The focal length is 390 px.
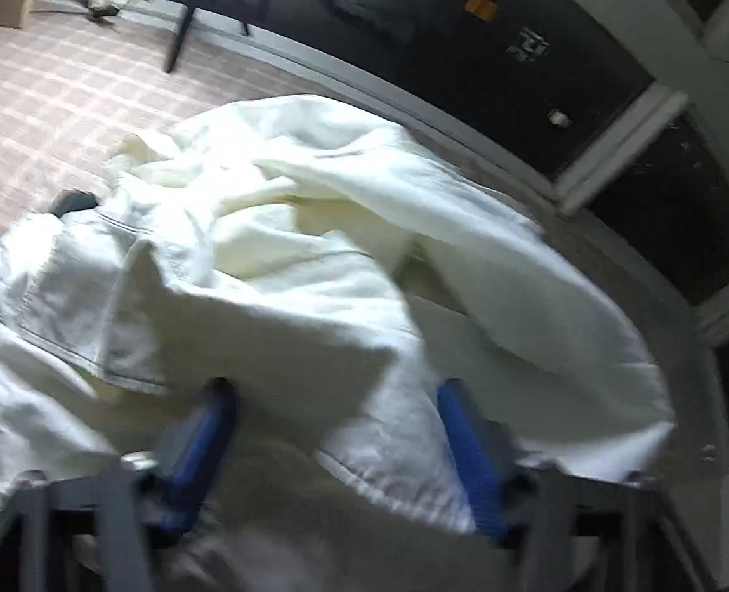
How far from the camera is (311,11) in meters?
0.475

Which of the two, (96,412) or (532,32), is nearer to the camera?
(96,412)

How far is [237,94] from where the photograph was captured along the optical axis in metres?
0.477

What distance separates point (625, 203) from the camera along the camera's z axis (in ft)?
1.979

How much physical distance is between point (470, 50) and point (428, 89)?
0.100 m

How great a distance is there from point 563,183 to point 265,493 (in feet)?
2.338

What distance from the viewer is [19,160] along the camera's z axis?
289mm

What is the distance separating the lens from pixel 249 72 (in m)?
0.519

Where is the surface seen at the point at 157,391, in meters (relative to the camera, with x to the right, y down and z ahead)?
(-0.077, 0.037, 0.128)

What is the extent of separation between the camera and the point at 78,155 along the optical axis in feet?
1.070

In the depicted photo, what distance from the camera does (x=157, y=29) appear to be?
0.516m

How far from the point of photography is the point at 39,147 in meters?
0.308

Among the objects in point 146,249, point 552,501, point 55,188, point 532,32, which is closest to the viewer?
point 552,501

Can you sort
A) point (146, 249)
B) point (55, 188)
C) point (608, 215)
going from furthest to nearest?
1. point (608, 215)
2. point (55, 188)
3. point (146, 249)

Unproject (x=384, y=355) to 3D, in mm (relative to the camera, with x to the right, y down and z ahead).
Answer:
(6, 17, 112)

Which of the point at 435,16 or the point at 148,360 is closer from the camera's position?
the point at 148,360

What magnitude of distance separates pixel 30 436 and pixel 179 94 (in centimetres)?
47.0

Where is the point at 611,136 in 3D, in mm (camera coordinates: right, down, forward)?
(434, -269, 533)

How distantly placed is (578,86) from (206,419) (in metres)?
0.669

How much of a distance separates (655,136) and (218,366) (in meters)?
0.702

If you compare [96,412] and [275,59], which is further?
[275,59]

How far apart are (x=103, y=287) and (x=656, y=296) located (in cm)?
91.2

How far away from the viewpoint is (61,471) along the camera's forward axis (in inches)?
4.87
